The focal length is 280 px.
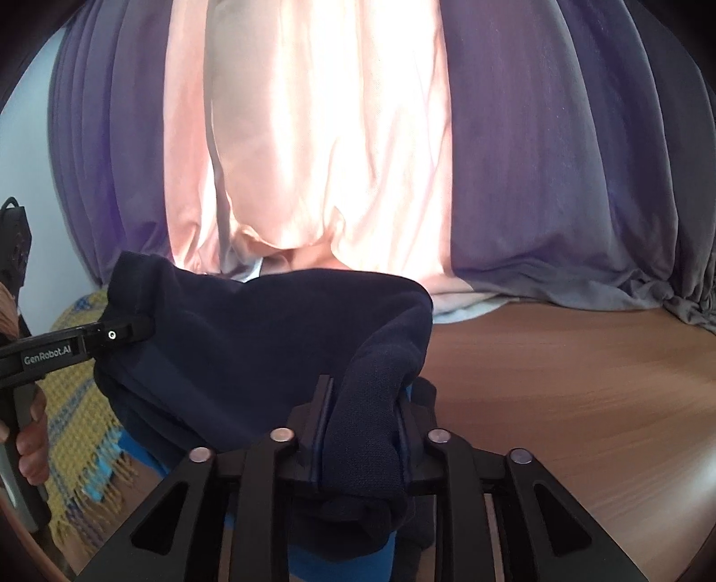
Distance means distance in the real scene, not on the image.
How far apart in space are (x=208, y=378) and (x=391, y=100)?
32.1cm

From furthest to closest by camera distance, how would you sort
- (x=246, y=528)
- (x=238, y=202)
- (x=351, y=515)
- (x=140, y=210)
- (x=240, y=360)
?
(x=140, y=210) → (x=238, y=202) → (x=240, y=360) → (x=351, y=515) → (x=246, y=528)

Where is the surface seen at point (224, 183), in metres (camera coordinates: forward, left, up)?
(0.275, 0.161, 0.142)

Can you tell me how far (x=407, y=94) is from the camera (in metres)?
0.246

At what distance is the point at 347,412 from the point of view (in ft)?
0.278

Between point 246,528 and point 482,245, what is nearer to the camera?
point 246,528

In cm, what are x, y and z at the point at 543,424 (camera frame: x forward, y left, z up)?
(22.7, -19.4, -12.9)

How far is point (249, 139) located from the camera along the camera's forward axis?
253mm

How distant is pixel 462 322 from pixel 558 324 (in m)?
0.163

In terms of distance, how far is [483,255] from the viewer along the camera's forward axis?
1.246 ft

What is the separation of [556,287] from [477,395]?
0.265 m

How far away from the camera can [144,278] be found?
0.149 metres

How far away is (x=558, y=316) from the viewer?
36.7 centimetres

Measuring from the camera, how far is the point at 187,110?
0.837 ft

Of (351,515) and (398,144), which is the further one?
(398,144)

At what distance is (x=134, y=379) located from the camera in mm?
124

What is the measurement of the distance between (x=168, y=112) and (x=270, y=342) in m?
0.376

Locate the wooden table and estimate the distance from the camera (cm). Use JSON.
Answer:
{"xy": [560, 381], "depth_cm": 26.7}

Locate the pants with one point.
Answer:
[251, 331]
